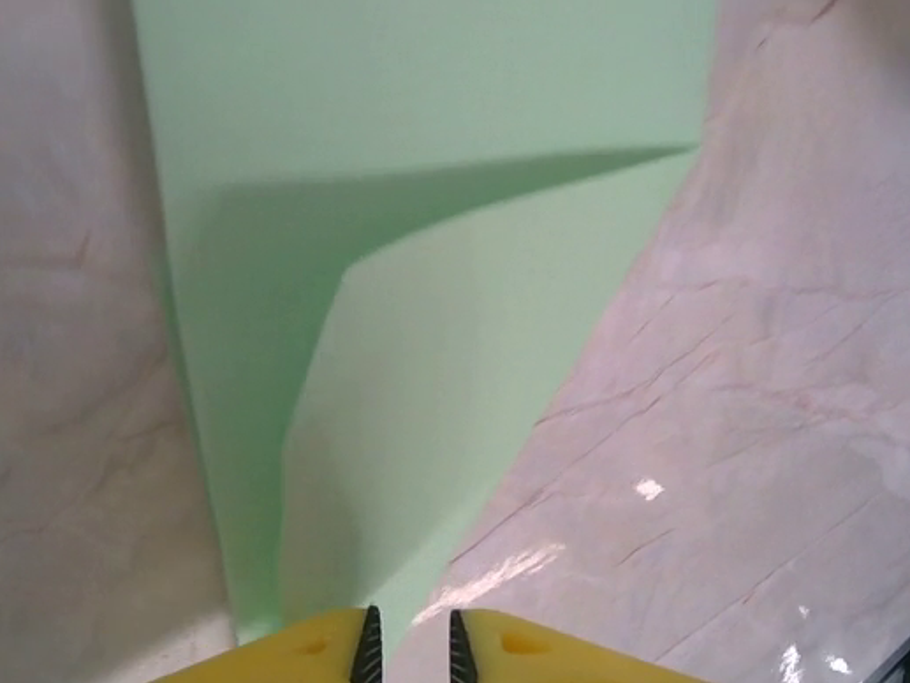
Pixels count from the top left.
In the image from the wrist camera, what shift lines the gripper up on the part-folded mint-green paper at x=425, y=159, in centimeters? Leave out the unit. Positive means right and up.
=> [+0, +6]
Determine the axial distance between the fingertips and the part-folded mint-green paper. Use centimeters. Leave out the unit.
=> 3
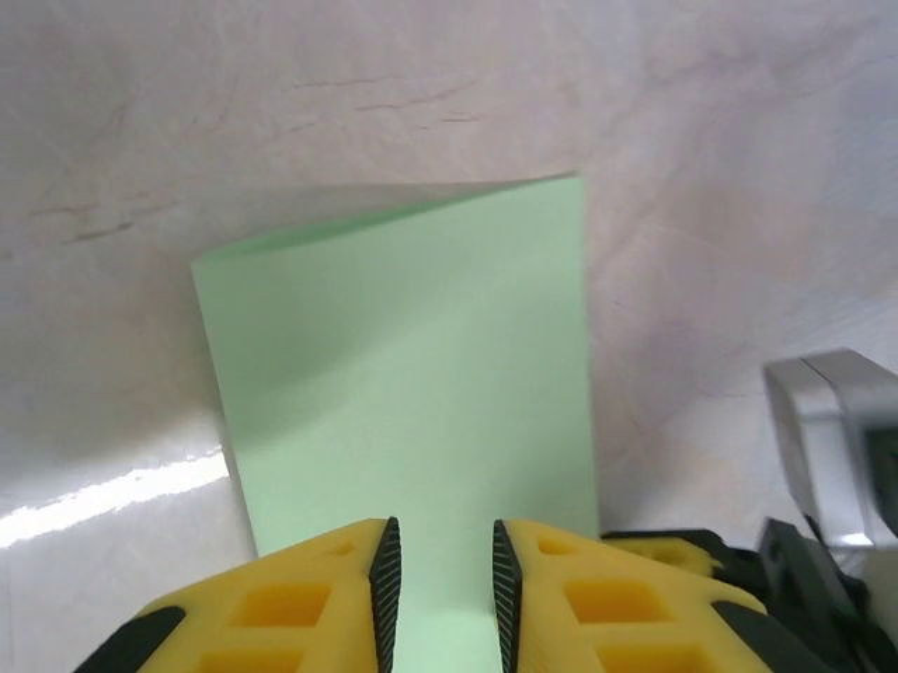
Determine the axial distance between the fingertips and the creased mint-green paper sheet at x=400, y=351. Use centimeters. Leave out the unit.
=> 5
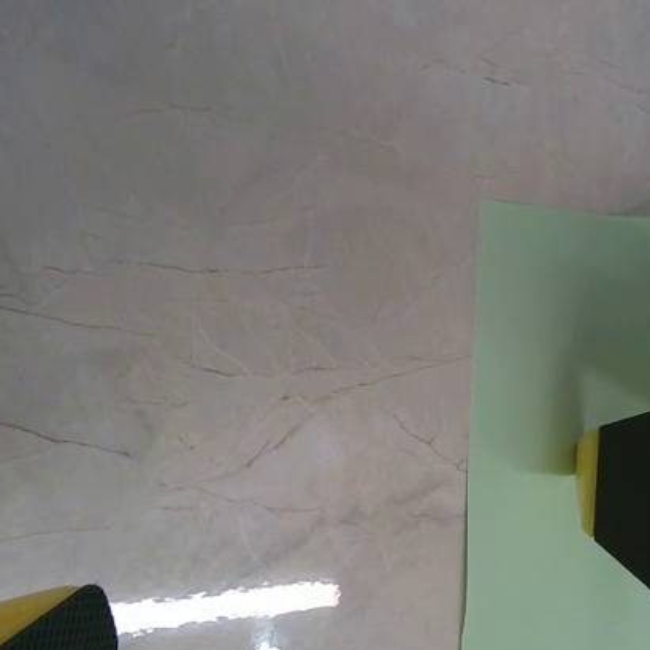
Determine the axial distance between the fingertips and the creased mint-green paper sheet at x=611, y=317. Use centimeters. Leave out the unit.
=> 15
